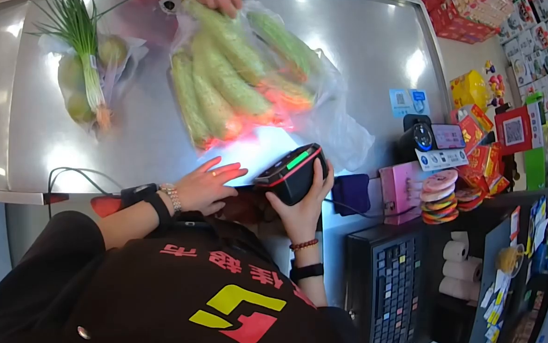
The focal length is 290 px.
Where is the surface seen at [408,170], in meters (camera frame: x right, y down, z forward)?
(0.342, 0.011, 0.668)

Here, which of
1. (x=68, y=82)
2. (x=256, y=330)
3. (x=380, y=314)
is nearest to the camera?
(x=256, y=330)

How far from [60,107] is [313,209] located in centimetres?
57.5

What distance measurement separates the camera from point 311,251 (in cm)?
52.3

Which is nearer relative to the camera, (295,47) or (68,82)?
(68,82)

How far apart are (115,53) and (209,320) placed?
500 mm

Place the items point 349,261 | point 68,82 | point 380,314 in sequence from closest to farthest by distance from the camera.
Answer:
point 68,82 → point 380,314 → point 349,261

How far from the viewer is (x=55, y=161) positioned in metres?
0.478

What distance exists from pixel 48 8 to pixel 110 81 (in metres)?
0.305

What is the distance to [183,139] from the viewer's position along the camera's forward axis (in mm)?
563

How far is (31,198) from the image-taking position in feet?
1.468

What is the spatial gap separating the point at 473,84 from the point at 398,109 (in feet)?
1.172

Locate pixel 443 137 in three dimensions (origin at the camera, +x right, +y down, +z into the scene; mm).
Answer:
(475, -65, 689)

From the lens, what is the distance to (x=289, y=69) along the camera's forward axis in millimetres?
577

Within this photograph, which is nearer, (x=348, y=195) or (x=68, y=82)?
(x=68, y=82)

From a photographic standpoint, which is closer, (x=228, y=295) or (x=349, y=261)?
(x=228, y=295)

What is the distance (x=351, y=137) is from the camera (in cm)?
61.5

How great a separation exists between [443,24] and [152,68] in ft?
7.375

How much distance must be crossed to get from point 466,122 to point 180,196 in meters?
0.835

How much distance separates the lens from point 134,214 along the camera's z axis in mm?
429

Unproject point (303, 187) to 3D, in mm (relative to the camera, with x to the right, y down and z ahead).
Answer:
(54, 29, 523)

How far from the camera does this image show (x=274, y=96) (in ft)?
1.698

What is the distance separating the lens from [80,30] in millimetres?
426
